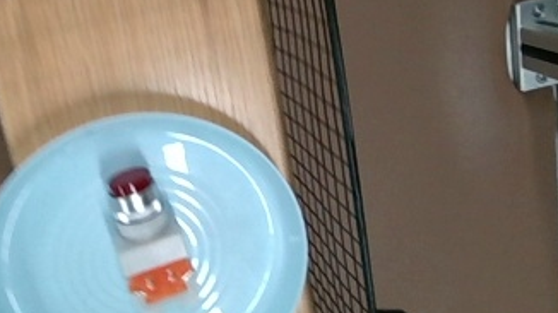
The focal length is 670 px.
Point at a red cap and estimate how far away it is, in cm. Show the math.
Location: (130, 182)
Edge pixels: (110, 188), (150, 174)
Size in the image = sqrt((150 - 110)^2 + (188 - 174)^2) = 42 px
Actual size ≈ 2.3 cm
Distance = focal length * actual size / size in the image = 670 * 2.3 / 42 = 36.7 cm
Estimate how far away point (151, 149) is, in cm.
36.2
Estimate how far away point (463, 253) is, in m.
0.619
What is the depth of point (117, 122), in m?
0.347
